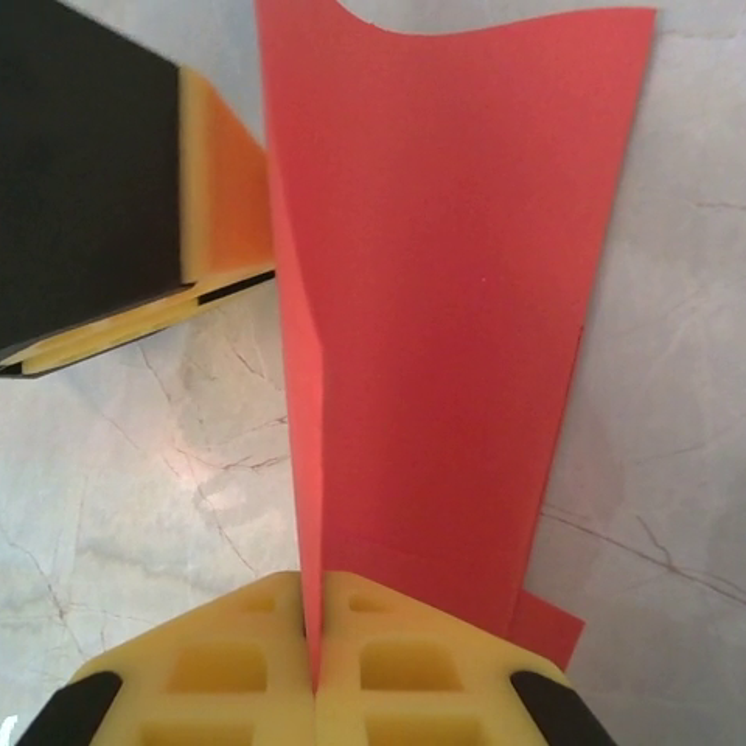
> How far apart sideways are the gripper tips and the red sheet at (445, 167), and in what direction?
right 2.5 cm
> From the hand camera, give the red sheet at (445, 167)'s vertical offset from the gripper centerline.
up 5.7 cm
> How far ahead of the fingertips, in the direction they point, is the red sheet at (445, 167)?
roughly 5.4 cm
